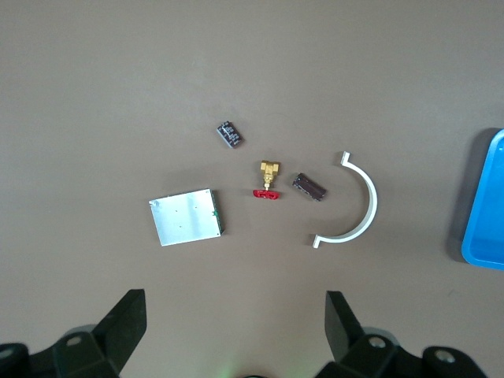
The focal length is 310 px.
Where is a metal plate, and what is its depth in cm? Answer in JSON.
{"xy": [186, 216], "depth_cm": 61.3}
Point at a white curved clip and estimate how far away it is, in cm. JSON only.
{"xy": [365, 224], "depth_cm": 59.5}
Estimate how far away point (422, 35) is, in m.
0.545
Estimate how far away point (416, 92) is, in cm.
56.3
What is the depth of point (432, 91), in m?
0.559
